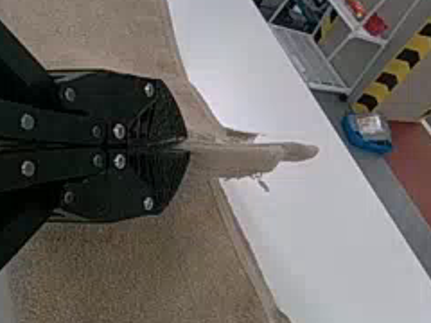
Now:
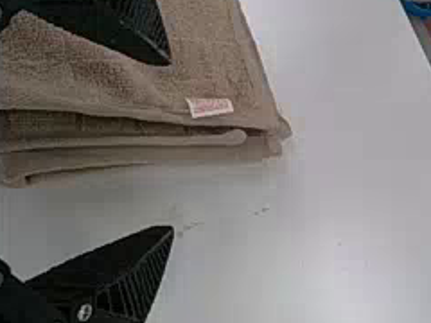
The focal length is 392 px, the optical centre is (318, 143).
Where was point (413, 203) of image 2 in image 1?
out of view
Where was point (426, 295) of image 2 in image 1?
out of view
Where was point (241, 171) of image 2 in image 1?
out of view
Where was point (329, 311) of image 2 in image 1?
out of view
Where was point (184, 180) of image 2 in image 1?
out of view
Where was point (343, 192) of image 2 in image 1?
out of view
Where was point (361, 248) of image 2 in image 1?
out of view
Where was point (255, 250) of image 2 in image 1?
out of view
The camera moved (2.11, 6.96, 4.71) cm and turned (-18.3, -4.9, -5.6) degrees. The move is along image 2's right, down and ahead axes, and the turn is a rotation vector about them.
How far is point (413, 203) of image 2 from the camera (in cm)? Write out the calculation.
Same point in image 1: out of view, so can't triangulate
Estimated depth ≈ 34.6 cm
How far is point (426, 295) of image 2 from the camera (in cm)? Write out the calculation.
Same point in image 1: out of view, so can't triangulate
Estimated depth ≈ 31.3 cm
